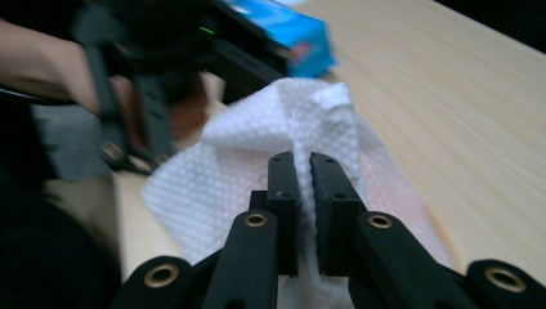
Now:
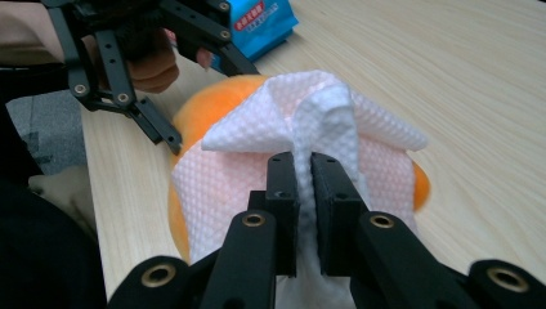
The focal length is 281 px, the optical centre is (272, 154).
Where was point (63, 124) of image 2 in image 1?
[75, 114]
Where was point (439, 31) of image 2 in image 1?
[473, 87]
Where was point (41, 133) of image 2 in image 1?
[52, 121]
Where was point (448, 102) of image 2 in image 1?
[481, 166]
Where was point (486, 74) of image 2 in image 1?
[519, 140]
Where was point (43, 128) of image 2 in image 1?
[54, 116]
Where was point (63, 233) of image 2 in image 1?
[81, 251]
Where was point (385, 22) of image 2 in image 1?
[419, 70]
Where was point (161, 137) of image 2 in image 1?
moved
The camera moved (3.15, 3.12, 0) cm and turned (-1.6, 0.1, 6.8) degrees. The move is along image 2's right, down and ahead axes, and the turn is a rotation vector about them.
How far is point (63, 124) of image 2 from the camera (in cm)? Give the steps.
Match in image 1: (75, 114)
Lens distortion: small
Corrected for the turn = (75, 114) rotated by (1.6, -0.1, -6.8) degrees = (70, 130)
Parallax in x = 70 - 63 = 7 px, too small to triangulate
Depth by eye ≈ 134.4 cm
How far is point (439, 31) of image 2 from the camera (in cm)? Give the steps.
Match in image 1: (473, 87)
Lens distortion: small
Corrected for the turn = (473, 87) rotated by (1.6, -0.1, -6.8) degrees = (464, 55)
Parallax in x = 464 - 439 = 25 px
Pixels from centre = 464 - 272 = 192 px
Depth = (focal length × move right - pixels from centre × move ahead) / parallax = (281 × 3.15 - 192 × 0) / 25 = (885.15 - 0) / 25 = 885.15 / 25 = 35.4 cm
